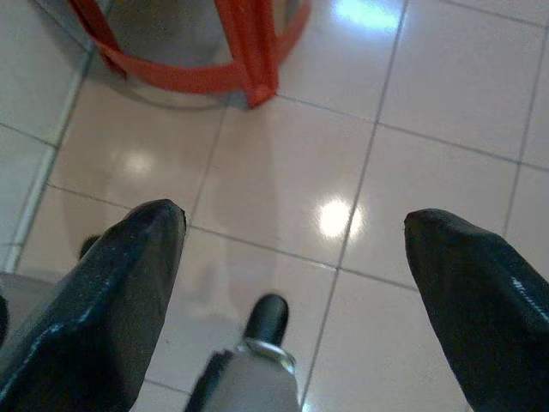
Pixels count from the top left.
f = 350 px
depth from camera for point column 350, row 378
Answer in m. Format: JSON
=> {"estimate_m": 0.63}
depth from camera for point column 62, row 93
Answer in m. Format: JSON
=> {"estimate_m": 0.66}
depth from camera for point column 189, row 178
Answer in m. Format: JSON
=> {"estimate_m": 0.67}
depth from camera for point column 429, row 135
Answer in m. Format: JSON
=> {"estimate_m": 0.69}
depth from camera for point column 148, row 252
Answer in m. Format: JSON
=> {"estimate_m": 0.07}
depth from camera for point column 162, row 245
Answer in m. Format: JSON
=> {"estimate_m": 0.08}
